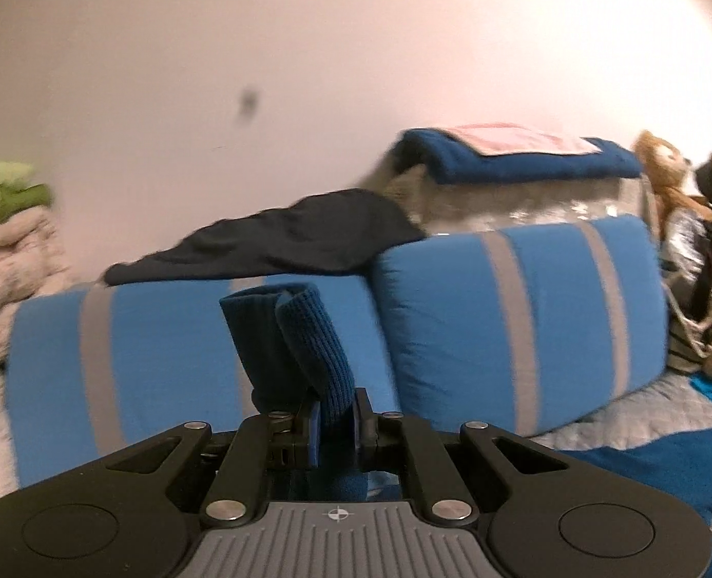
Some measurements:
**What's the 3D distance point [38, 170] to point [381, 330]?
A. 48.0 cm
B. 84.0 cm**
B

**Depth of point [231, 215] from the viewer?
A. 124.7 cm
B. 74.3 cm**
B

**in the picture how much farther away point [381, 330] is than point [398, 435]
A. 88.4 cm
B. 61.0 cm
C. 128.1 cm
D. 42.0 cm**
D

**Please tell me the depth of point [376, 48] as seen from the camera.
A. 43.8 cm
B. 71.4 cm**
B

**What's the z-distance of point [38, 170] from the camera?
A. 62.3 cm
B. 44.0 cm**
A

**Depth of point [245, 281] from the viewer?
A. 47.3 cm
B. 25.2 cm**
A

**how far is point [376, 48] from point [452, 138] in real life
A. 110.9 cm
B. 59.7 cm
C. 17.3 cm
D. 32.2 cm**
D

